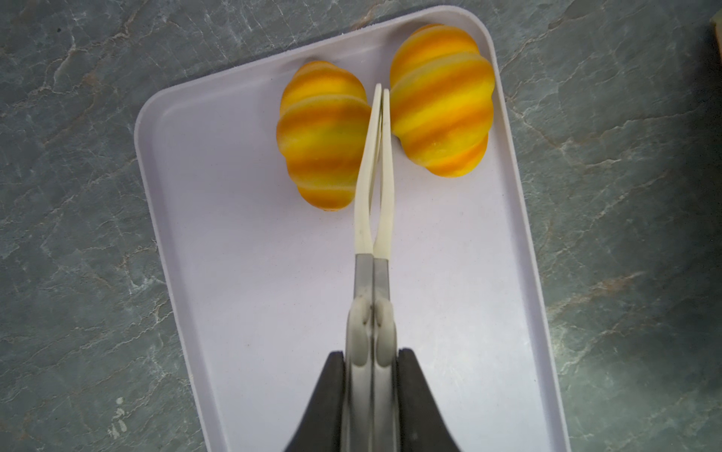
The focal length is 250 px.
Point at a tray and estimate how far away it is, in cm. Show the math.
Pixel: (257, 255)
Opposite edges: (170, 294), (527, 223)
Apparent size = √((527 - 170)² + (294 - 223)²) = 364 px
Physical size ≈ 27.4 cm
Distance = focal length · physical size / apparent size = 250 · 27.4 / 364 = 18.8 cm
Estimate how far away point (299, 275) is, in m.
0.200
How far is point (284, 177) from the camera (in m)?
0.196
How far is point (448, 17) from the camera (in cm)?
17.9
